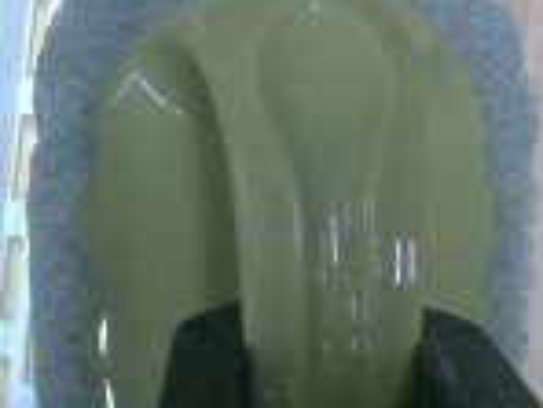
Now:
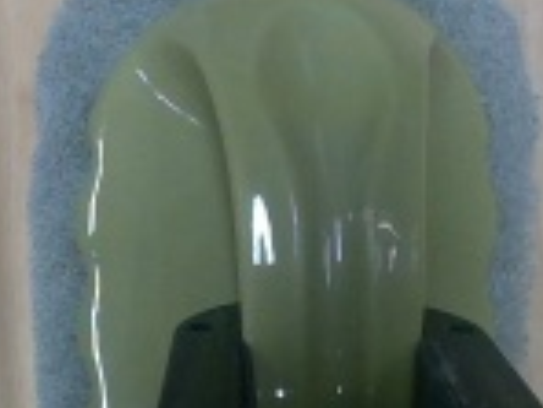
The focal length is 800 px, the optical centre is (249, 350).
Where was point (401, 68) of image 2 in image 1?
moved
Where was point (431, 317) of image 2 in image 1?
on the gripper
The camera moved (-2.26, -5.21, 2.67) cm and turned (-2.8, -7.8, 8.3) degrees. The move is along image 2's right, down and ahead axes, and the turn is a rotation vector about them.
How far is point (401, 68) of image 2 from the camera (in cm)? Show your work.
In image 1: it moved, so can't triangulate
Depth by eye ≈ 9.9 cm
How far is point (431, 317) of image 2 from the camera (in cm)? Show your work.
In image 1: it moves with the camera, so can't triangulate
Depth by eye ≈ 10.3 cm
